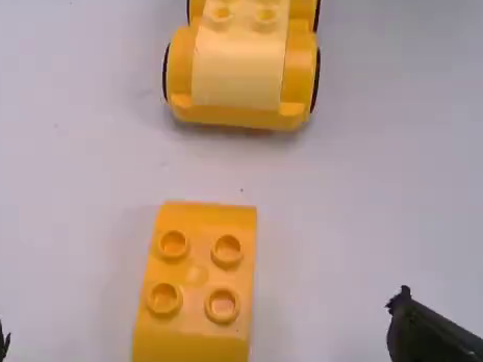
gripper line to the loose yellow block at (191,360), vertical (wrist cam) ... 1.9 cm down
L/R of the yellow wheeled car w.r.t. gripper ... Right
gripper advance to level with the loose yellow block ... 0.5 cm
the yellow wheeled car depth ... 14.2 cm
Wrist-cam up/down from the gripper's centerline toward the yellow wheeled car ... Up
